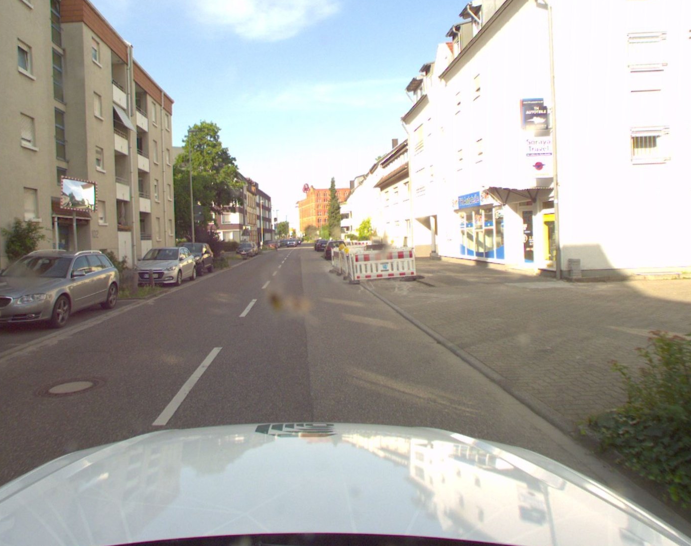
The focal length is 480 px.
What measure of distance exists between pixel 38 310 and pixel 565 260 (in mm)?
13923

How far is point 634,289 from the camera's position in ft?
41.4

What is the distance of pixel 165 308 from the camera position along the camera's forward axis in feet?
38.3

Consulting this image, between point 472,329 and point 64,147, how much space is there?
2142 cm

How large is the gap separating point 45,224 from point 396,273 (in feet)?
45.8

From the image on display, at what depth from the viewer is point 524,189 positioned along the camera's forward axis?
57.1 ft

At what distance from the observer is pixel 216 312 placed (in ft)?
34.6

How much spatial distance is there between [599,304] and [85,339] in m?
9.88

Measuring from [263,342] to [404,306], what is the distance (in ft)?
14.8

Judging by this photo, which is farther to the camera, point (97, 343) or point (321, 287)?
point (321, 287)

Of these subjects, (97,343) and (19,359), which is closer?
(19,359)

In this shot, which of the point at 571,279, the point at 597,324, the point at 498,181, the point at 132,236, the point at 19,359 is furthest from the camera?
the point at 132,236

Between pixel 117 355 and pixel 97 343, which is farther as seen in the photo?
pixel 97 343

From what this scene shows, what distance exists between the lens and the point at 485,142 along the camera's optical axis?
67.0 ft

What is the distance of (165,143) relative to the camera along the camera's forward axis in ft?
116

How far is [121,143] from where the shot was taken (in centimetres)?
2633

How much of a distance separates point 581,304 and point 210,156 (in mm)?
54814

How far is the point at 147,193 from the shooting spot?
31632 millimetres

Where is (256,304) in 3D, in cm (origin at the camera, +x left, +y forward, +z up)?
(227, 1184, -75)

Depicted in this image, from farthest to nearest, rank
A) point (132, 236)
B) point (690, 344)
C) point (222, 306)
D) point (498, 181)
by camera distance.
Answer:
1. point (132, 236)
2. point (498, 181)
3. point (222, 306)
4. point (690, 344)

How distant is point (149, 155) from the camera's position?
1240 inches

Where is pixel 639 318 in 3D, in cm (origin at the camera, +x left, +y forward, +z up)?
(-474, 863, -71)

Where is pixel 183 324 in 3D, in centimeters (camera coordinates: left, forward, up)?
(317, 906, -98)
